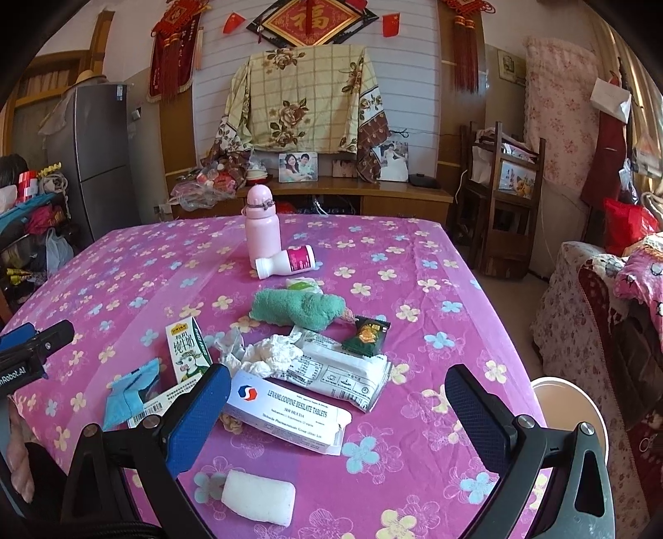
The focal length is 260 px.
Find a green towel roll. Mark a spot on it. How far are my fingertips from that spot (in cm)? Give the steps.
Where the fingertips would meet: pixel (336, 364), depth ≈ 12.9 cm
Green towel roll: pixel (301, 309), depth ≈ 33.5 cm
Ahead = object depth - fingertip depth = 33.5 - 12.9 = 20.6 cm
Right of the fingertips ≈ -4.5 cm
Down from the fingertips ≈ -1.6 cm
Straight-line distance = sqrt(ahead^2 + right^2 + down^2) = sqrt(20.6^2 + (-4.5)^2 + (-1.6)^2) = 21.1 cm
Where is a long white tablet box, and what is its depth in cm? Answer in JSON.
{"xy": [286, 413], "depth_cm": 21.7}
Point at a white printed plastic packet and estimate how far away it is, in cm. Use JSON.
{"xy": [348, 375], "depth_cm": 27.7}
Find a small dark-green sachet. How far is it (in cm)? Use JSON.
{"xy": [367, 334], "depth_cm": 30.5}
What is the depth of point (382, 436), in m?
0.230
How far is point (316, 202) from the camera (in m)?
1.478
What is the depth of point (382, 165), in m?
1.525
